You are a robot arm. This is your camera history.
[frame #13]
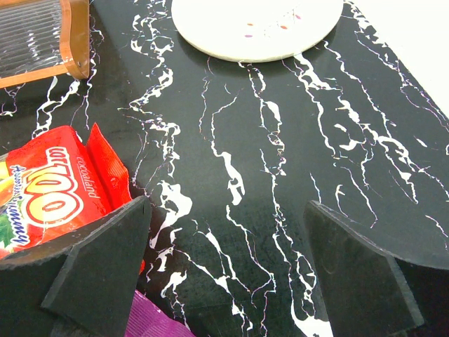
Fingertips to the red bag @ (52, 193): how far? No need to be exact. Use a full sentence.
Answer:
Distance from the claw tips to the red bag @ (52, 193) is estimated at 10 centimetres.
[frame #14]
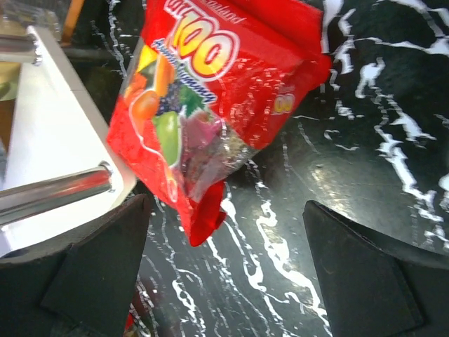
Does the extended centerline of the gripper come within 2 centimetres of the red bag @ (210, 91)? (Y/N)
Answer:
N.
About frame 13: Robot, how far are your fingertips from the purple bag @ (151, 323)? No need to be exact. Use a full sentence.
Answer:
The gap from the gripper tips to the purple bag @ (151, 323) is around 9 centimetres.
